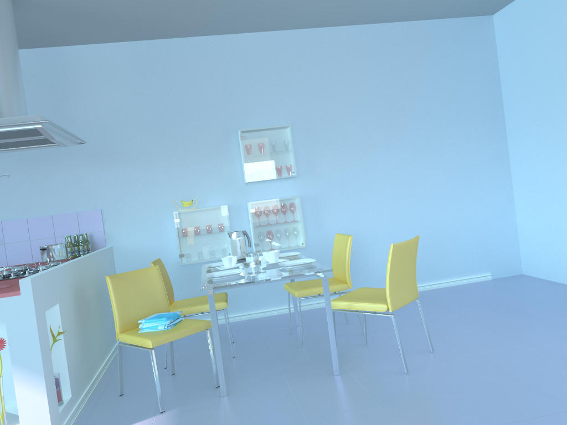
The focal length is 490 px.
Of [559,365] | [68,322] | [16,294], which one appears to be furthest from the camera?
[68,322]

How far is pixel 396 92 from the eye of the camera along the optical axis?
178 inches

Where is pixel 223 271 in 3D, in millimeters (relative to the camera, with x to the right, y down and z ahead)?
(-373, 369, 3077)

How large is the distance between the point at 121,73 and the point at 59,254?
1724mm

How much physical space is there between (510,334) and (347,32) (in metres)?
2.90

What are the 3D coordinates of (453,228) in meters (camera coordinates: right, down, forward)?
(1.60, 0.15, 4.63)

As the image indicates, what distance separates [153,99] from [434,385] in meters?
3.14

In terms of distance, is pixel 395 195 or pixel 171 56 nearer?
pixel 171 56

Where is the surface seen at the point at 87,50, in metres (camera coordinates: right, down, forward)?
(-1.64, -1.35, 4.11)

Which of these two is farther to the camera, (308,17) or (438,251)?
(438,251)

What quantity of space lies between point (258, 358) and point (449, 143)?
275 cm

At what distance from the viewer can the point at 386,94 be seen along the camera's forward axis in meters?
4.52

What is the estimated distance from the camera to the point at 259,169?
4178 mm

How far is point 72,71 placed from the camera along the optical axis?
409cm

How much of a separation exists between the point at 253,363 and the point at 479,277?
8.53 ft

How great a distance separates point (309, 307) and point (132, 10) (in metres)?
2.80

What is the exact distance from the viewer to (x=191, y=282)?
4250 mm

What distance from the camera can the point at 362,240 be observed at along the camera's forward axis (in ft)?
14.7

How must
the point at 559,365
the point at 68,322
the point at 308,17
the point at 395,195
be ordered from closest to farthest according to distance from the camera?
the point at 559,365
the point at 68,322
the point at 308,17
the point at 395,195

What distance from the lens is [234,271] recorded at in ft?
10.0

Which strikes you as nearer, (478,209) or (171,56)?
(171,56)

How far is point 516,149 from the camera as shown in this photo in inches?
181

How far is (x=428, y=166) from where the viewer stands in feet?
15.0
